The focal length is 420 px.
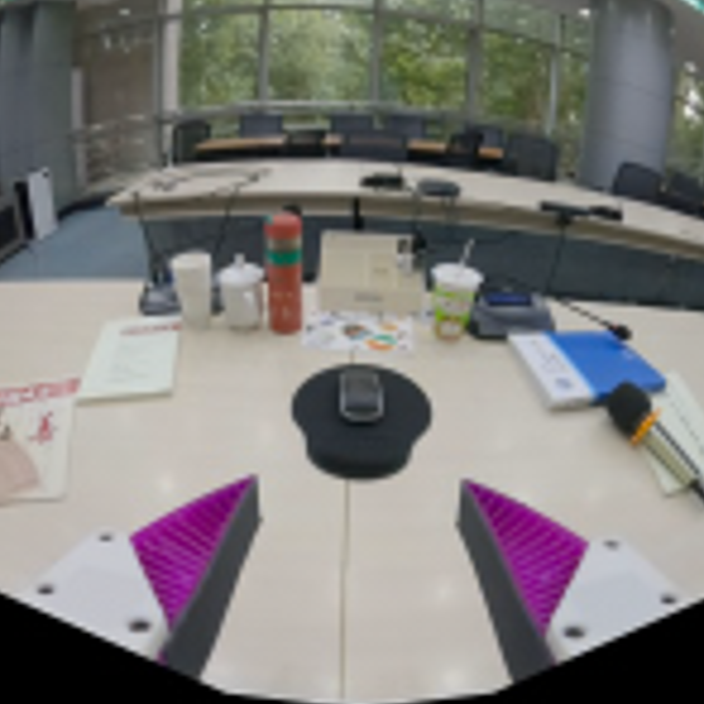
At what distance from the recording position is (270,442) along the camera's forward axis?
0.571 m

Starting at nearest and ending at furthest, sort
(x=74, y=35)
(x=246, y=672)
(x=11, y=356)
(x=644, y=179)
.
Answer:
(x=246, y=672), (x=11, y=356), (x=644, y=179), (x=74, y=35)

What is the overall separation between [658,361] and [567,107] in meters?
5.511

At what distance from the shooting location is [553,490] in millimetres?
504

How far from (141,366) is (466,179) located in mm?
2114

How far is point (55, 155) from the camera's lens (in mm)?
3683

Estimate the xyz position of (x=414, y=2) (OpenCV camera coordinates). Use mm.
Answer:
(752, -4297, 3767)

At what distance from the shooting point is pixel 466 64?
426.7cm

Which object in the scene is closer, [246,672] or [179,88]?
[246,672]

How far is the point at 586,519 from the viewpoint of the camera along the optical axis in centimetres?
45.8

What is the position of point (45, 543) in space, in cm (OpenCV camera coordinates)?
(-39.0, 25.1, 37.6)

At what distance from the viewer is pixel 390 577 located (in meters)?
0.409

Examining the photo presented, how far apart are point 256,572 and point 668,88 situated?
4.854 meters

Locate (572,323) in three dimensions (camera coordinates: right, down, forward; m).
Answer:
(0.518, -0.063, 0.890)

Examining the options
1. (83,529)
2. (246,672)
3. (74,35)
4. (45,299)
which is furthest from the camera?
(74,35)

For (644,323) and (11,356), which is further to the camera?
(644,323)

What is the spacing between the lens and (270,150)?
3349mm

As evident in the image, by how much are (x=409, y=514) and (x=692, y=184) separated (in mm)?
4991

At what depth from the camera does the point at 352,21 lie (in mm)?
3932

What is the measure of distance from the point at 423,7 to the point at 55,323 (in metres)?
5.395

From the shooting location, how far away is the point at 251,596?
379 mm

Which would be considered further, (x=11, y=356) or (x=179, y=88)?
(x=179, y=88)

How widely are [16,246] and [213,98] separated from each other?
301.7 cm
